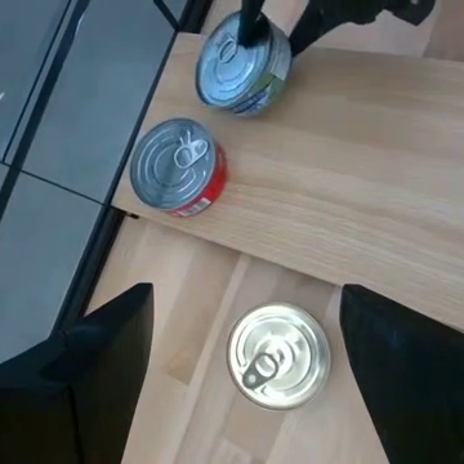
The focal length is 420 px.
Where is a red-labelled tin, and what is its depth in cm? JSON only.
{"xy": [178, 169], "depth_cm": 36.8}
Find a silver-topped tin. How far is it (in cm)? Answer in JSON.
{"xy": [279, 355], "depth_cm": 33.6}
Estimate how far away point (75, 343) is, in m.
0.07
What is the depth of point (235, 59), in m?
0.33
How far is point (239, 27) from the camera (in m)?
0.33
